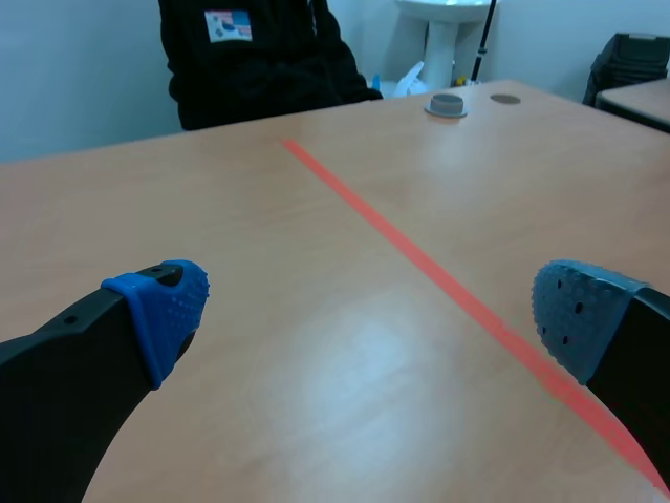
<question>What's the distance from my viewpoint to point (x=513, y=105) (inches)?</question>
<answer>Roughly 27.7 in.</answer>
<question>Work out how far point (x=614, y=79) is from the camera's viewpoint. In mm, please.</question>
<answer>Roughly 1125 mm.</answer>
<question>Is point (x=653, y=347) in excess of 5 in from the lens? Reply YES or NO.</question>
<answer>NO</answer>
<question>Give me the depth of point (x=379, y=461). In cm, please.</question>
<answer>About 24.8 cm.</answer>
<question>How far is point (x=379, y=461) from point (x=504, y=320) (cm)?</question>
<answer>I get 15.9 cm.</answer>
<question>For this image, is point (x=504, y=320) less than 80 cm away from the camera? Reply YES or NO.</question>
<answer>YES</answer>
